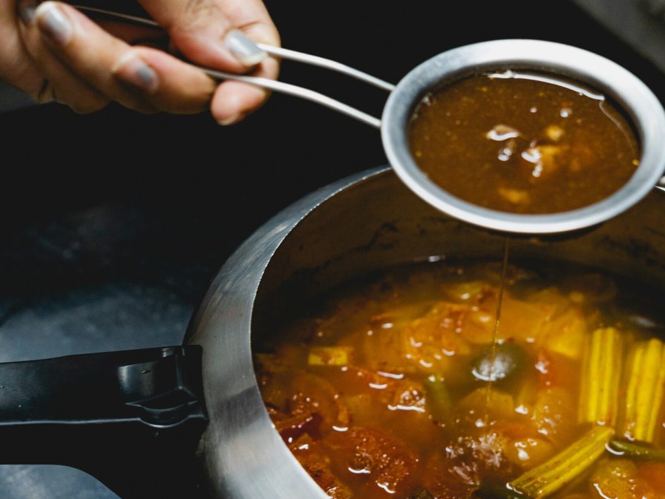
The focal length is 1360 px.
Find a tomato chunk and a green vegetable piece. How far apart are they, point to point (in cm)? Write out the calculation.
Tomato chunk: pixel (376, 462), depth ≈ 39.0 cm
Green vegetable piece: pixel (658, 453), depth ≈ 39.6 cm
Gap in the image plane ≈ 8.2 cm
Depth gap = 39.6 - 39.0 = 0.6 cm
Distance = sqrt(gap in the image plane^2 + depth gap^2) = sqrt(8.2^2 + 0.6^2) = 8.2 cm
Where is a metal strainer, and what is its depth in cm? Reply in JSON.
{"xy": [517, 62], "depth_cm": 37.3}
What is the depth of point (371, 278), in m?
0.434
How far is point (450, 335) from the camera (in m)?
0.423
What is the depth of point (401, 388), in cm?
41.1
